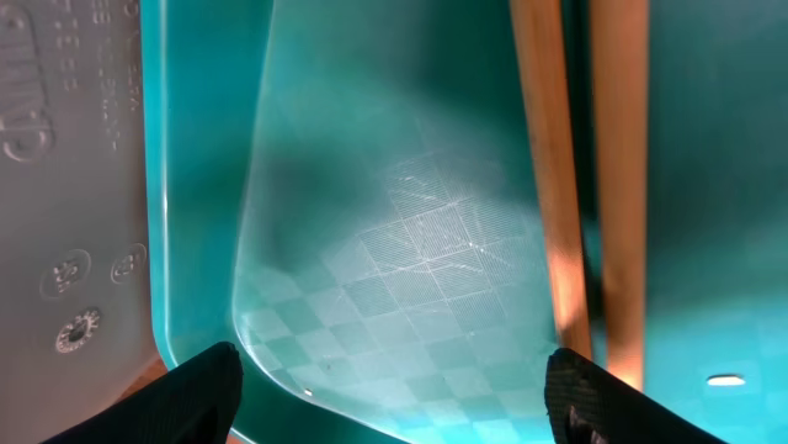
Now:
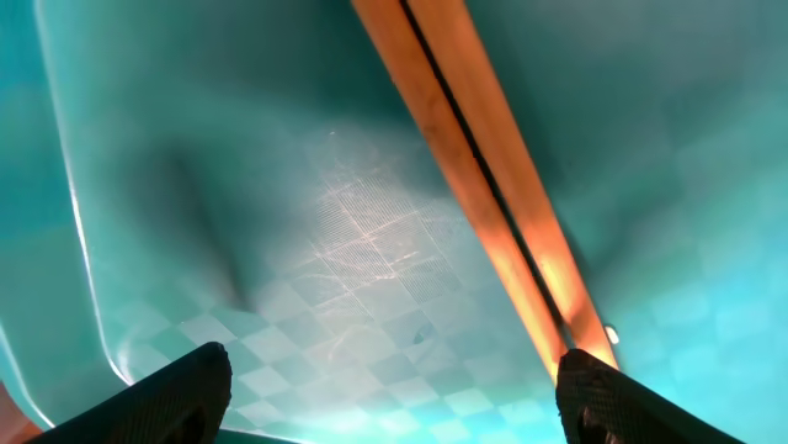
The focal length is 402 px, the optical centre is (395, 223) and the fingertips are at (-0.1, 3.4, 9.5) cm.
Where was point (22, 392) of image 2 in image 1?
[164, 333]
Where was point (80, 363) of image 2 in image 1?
[212, 318]
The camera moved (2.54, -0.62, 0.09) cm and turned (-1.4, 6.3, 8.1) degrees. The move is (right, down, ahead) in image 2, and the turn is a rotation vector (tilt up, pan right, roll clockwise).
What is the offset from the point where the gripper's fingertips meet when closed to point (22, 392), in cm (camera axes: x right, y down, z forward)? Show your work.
Same point in image 1: (164, 333)
Lens distortion: small
Corrected for the turn = (164, 333) rotated by (1.4, -6.3, -8.1) degrees = (122, 367)
Parallax in x = 122 - 22 = 100 px
Pixels from centre = 122 - 395 = -273 px
Depth = (focal length · move right - pixels from centre · move ahead) / parallax = (402 · 2.54 - (-273) · 0.09) / 100 = (1021.08 - (-24.57)) / 100 = 1045.65 / 100 = 10.5 cm
Right of the camera ≈ -9.9 cm
Down from the camera ≈ 4.4 cm
From the fingertips = (right, down, depth) - fingertips = (-9.9, 4.4, 10.5) - (-0.1, 3.4, 9.5) = (-9.8, 1.0, 1.0) cm
Between the fingers? no
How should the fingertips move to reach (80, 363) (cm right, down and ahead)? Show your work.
Same point in image 1: (212, 318)
Lens distortion: small
Corrected for the turn = (212, 318) rotated by (1.4, -6.3, -8.1) degrees = (173, 342)
Parallax in x = 173 - 80 = 93 px
Pixels from centre = 173 - 395 = -222 px
Depth = (focal length · move right - pixels from centre · move ahead) / parallax = (402 · 2.54 - (-222) · 0.09) / 93 = (1021.08 - (-19.98)) / 93 = 1041.06 / 93 = 11.2 cm
Right of the camera ≈ -8.9 cm
Down from the camera ≈ 4.0 cm
From the fingertips = (right, down, depth) - fingertips = (-8.9, 4.0, 11.2) - (-0.1, 3.4, 9.5) = (-8.8, 0.6, 1.7) cm
Between the fingers? no
